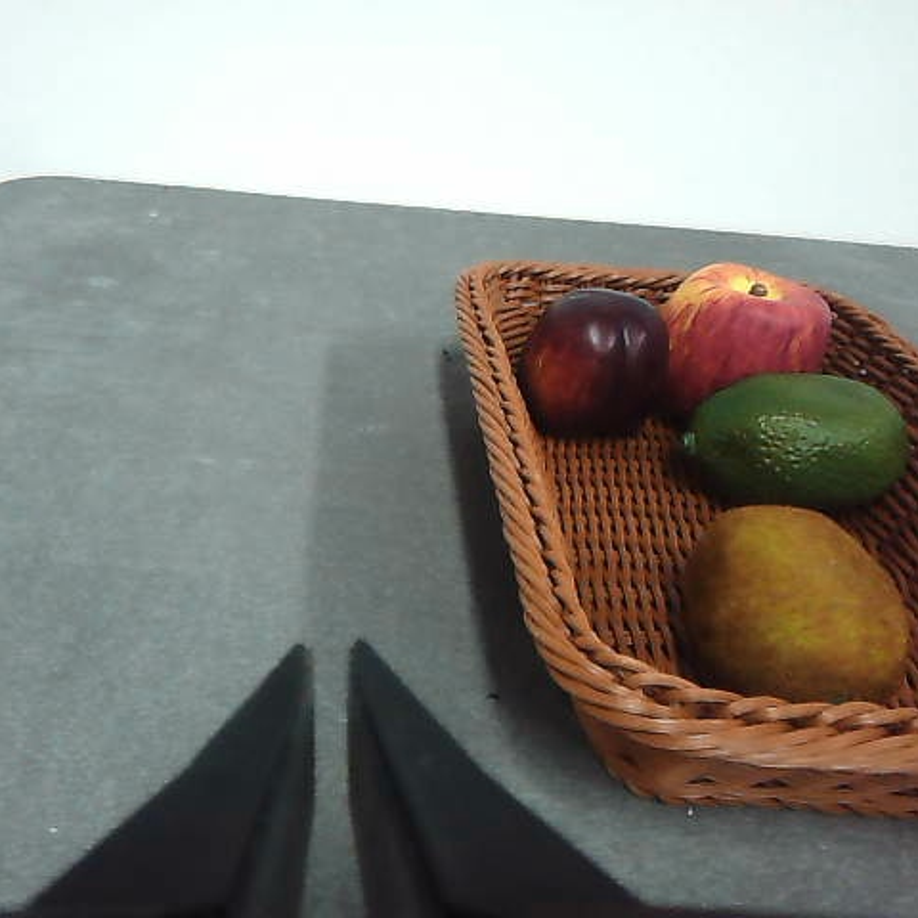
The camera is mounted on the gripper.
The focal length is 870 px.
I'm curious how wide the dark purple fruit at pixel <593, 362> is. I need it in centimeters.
6 centimeters
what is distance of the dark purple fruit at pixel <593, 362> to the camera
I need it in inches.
14 inches
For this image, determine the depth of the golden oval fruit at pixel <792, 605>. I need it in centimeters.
24 centimeters
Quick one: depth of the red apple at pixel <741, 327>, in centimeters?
36 centimeters
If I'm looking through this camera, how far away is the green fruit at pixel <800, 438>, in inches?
13 inches
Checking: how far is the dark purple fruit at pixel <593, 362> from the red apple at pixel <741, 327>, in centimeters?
6 centimeters
